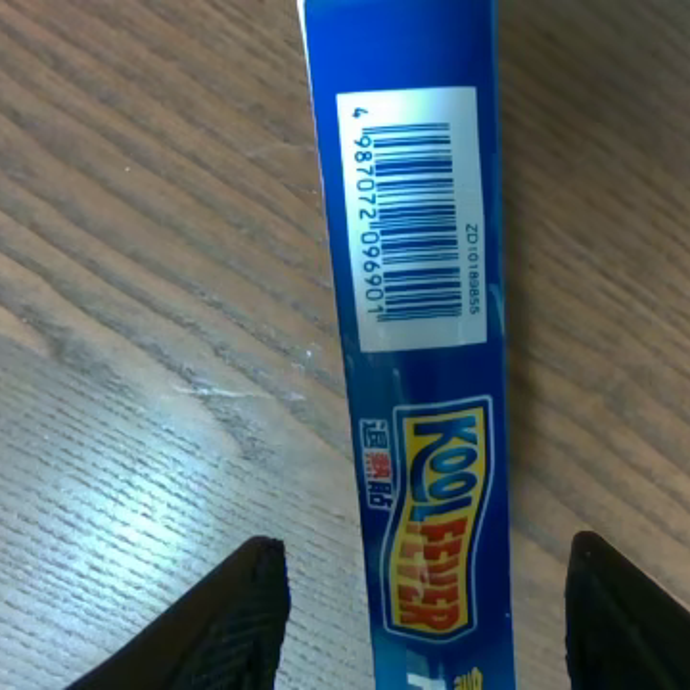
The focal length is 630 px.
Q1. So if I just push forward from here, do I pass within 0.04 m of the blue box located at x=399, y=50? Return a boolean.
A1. False

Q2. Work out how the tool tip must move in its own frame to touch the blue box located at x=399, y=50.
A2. 0.001 m to the left, then 0.071 m up, then 0.017 m forward

